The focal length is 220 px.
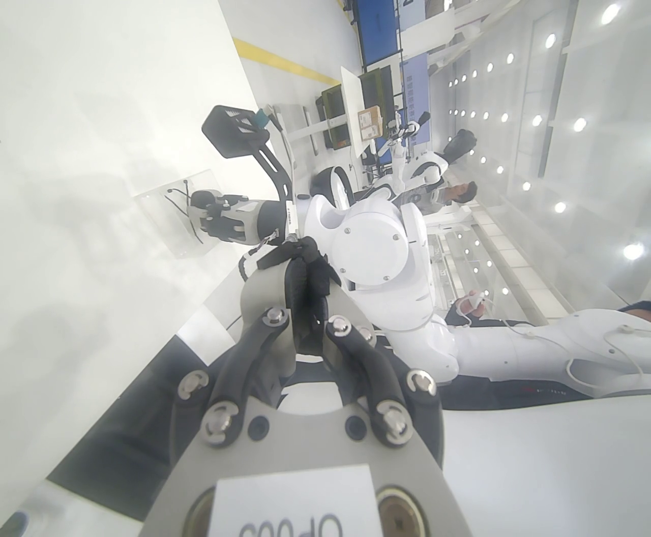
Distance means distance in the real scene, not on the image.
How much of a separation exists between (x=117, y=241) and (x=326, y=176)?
234.6 centimetres

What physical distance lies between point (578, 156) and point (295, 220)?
5736 millimetres

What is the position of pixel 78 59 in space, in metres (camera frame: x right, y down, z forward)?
(-0.235, -0.207, 0.226)

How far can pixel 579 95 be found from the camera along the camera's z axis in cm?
355.4

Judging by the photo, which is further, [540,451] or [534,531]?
[540,451]

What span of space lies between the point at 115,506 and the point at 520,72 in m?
7.401

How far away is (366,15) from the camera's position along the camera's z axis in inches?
163.36

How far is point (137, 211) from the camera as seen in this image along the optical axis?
266 mm

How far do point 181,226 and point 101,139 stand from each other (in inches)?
4.60

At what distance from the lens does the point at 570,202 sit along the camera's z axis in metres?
3.849

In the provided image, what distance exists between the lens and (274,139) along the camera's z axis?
186.0 centimetres

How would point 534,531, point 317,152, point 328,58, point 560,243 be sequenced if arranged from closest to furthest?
1. point 534,531
2. point 317,152
3. point 328,58
4. point 560,243

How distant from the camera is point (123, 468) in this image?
0.482 metres

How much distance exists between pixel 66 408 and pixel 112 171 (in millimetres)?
232

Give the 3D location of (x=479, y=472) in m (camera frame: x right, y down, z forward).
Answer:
(0.186, 0.229, 0.252)

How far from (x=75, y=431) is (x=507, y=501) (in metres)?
0.419

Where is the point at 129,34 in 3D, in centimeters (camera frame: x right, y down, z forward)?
(-22.0, -27.9, 27.2)

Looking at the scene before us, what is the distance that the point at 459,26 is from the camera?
483.7 cm

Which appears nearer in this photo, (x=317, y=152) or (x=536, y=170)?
(x=317, y=152)

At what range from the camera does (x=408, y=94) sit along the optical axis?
5123 millimetres

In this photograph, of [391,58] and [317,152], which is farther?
[391,58]

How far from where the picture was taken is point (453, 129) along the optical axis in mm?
5867

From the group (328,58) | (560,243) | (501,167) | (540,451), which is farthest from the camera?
(501,167)
